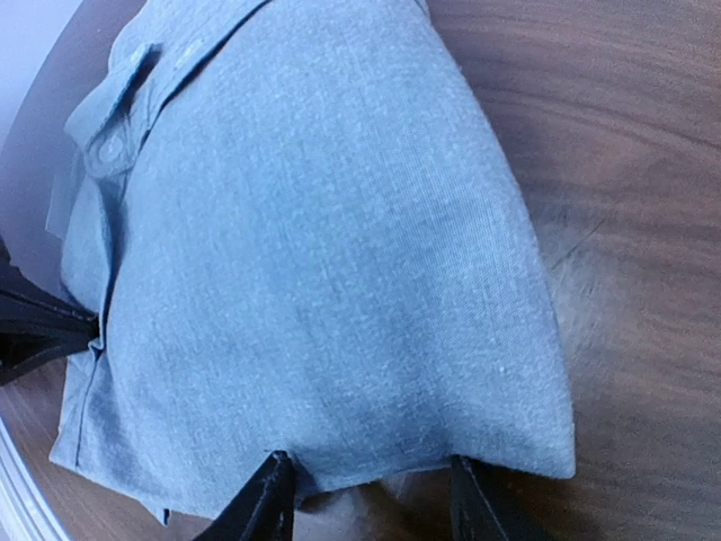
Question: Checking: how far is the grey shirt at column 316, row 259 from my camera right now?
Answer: Somewhere near 0.094m.

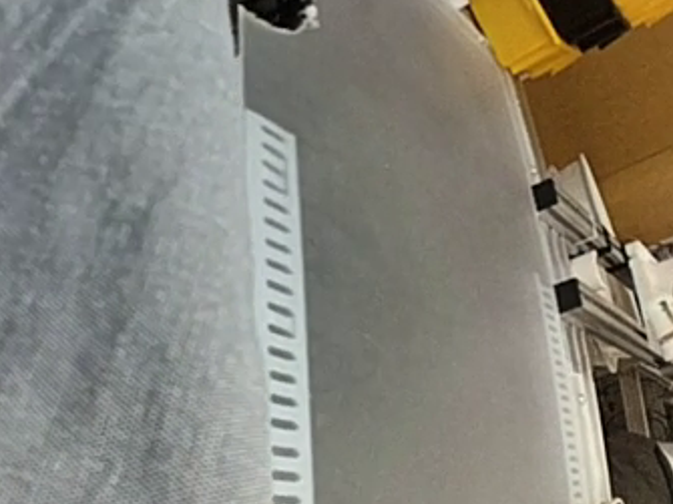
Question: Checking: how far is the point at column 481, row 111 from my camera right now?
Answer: Somewhere near 0.649m.

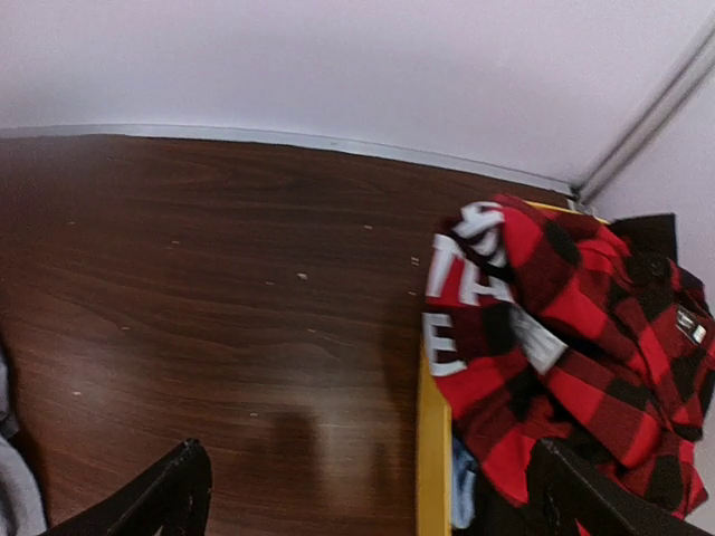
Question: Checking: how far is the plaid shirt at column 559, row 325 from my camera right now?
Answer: Somewhere near 0.201m.

